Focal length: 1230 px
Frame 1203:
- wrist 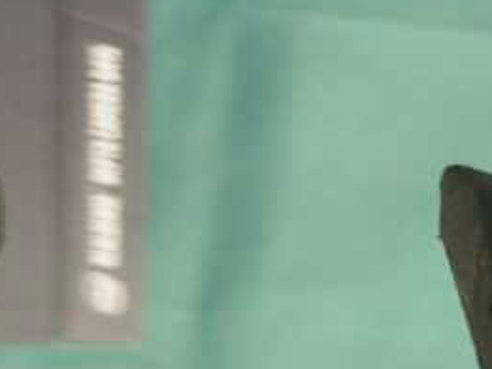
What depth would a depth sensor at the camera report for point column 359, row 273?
around 42.4 cm
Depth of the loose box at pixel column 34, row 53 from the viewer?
around 30.5 cm
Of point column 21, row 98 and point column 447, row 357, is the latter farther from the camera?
yes
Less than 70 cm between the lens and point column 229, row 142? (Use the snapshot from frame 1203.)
yes
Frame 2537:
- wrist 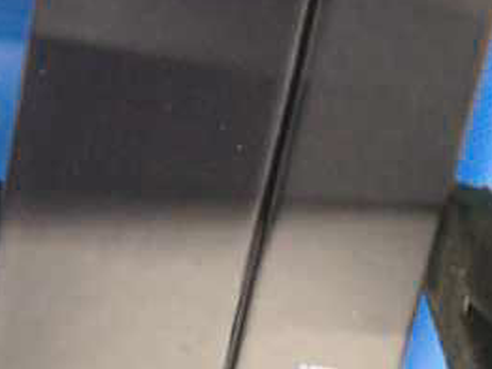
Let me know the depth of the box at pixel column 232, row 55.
around 13.7 cm
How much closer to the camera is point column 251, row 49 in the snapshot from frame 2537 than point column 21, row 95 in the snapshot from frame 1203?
17.2 cm
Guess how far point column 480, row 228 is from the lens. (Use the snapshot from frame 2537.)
around 13.9 cm
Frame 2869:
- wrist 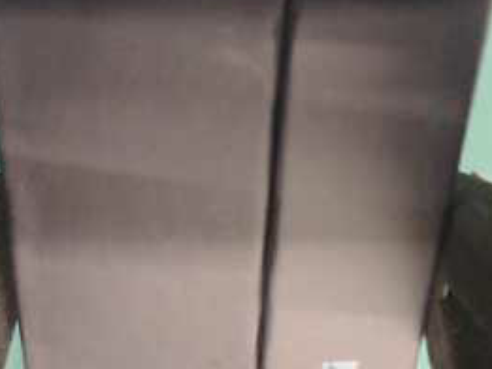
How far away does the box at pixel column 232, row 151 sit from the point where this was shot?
around 11.8 cm
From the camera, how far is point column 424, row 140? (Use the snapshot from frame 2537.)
around 14.1 cm
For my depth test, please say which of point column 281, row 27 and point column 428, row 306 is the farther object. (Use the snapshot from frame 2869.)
point column 428, row 306
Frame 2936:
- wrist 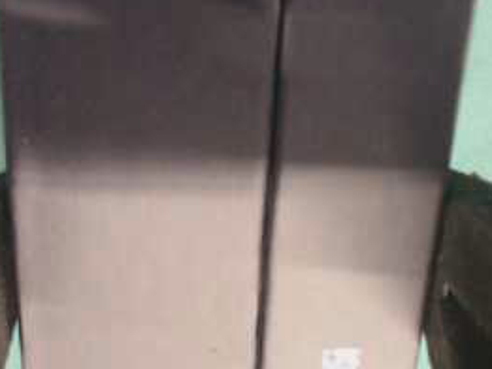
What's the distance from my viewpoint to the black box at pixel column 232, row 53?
around 13.5 cm
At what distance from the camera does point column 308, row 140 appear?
around 14.1 cm
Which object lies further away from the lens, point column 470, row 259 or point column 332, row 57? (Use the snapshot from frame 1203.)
point column 332, row 57
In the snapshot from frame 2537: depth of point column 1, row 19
around 22.9 cm
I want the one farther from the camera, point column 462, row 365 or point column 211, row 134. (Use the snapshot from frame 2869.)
point column 462, row 365
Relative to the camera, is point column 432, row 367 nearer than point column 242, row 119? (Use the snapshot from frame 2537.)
no
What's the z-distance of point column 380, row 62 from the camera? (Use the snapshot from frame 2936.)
around 13.6 cm
